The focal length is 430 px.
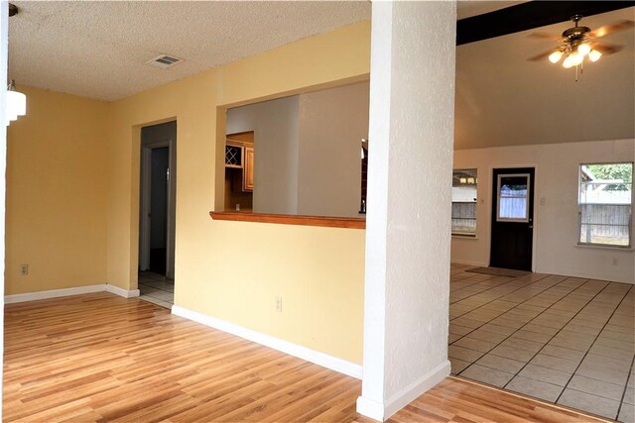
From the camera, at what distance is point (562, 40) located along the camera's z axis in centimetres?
453

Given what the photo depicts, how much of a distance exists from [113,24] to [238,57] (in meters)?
1.04

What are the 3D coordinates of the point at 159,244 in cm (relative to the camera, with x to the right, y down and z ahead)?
(-280, 58, 761)

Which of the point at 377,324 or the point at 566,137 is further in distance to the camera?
the point at 566,137

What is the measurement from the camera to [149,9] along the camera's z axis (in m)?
2.87

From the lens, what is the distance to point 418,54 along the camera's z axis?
2.58 metres

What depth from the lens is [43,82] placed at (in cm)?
477

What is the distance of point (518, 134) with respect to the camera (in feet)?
25.1

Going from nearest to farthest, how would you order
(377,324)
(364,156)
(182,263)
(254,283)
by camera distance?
(377,324)
(254,283)
(182,263)
(364,156)

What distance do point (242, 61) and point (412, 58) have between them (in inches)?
73.5

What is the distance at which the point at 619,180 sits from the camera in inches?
284

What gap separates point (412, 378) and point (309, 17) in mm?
2469

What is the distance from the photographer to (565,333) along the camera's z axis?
4.09m

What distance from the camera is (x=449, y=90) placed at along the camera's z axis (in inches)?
117

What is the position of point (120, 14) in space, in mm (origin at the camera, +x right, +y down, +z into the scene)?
(-1354, -1357, 2957)

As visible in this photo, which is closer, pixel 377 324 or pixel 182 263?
pixel 377 324

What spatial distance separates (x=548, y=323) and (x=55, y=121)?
6018 millimetres

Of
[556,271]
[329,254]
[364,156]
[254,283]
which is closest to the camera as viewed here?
[329,254]

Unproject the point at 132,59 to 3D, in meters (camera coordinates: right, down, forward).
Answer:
(-1.68, -1.38, 3.91)

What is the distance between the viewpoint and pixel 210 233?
13.7 feet

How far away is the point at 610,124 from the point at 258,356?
21.5 ft

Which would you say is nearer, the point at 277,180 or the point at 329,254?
the point at 329,254

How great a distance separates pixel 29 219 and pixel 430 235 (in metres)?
4.68
